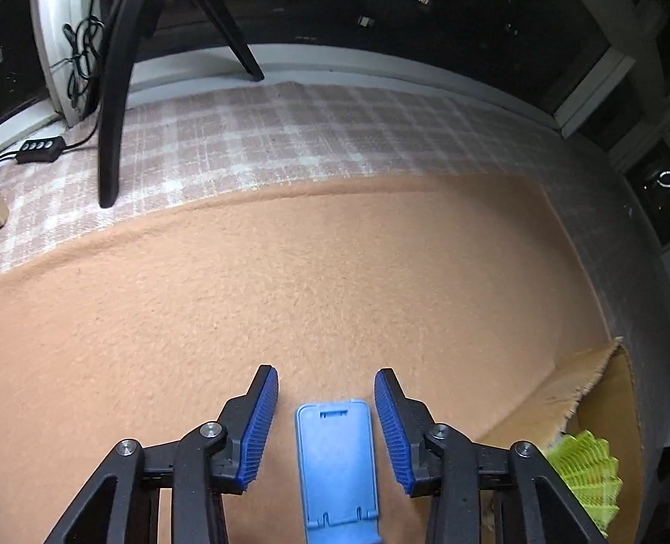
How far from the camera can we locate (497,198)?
28.1 centimetres

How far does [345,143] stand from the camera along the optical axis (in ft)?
0.836

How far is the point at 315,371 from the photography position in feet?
0.518

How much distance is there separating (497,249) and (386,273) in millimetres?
126

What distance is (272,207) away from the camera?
0.201 metres

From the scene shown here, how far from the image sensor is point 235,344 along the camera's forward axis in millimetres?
153

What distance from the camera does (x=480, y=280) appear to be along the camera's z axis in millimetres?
220

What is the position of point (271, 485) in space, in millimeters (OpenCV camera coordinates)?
(-33, 112, 123)

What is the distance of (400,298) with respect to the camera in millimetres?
192

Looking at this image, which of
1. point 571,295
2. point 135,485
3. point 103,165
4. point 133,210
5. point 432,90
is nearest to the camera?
point 135,485

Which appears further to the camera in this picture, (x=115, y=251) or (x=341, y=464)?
(x=115, y=251)

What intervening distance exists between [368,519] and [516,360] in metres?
0.164

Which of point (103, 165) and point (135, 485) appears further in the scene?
point (103, 165)

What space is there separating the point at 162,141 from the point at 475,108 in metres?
0.446

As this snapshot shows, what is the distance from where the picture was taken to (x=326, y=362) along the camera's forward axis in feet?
0.531

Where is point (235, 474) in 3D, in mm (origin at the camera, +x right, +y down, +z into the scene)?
(-25, 51, 59)

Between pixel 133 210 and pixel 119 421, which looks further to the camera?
pixel 133 210

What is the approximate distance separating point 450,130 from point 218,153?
27.8 cm

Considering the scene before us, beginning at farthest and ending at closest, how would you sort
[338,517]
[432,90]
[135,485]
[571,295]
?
[432,90] → [571,295] → [338,517] → [135,485]

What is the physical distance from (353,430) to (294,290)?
0.288ft

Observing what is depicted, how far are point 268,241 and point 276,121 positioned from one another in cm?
13.7

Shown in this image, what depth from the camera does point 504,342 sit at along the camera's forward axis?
0.200 meters

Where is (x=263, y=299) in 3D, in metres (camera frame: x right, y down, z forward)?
(-0.042, 0.016, 0.169)
